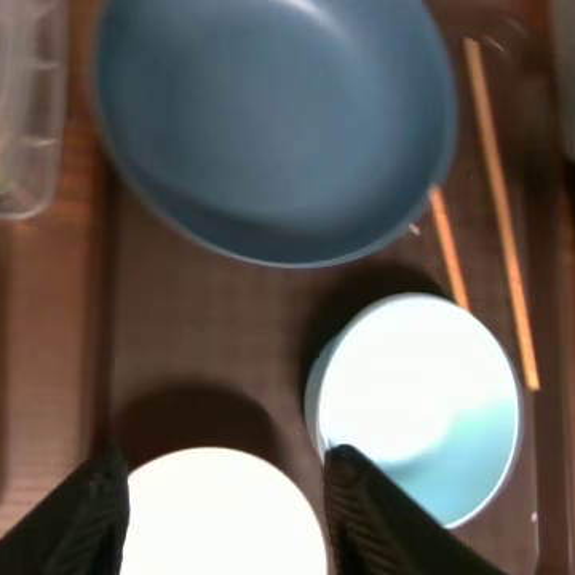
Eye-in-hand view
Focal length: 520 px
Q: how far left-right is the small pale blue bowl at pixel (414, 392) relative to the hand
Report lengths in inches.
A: Approximately 4.5 in to the right.
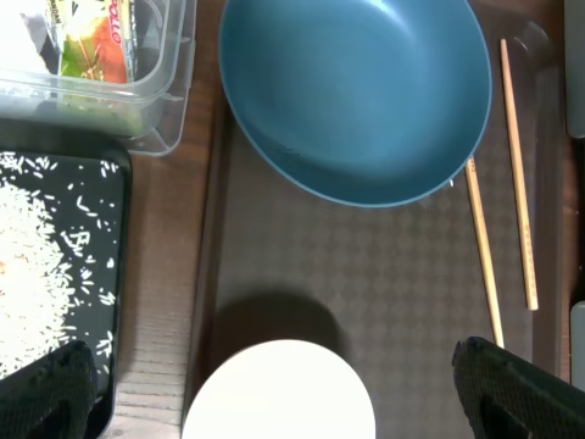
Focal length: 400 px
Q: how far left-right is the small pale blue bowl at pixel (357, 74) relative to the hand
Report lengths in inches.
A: Approximately 2.7 in to the right.
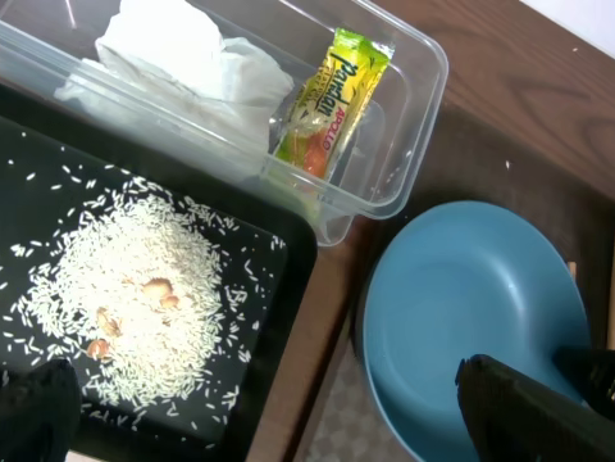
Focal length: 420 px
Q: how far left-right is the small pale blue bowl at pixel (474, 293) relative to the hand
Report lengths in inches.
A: Approximately 7.2 in to the right.
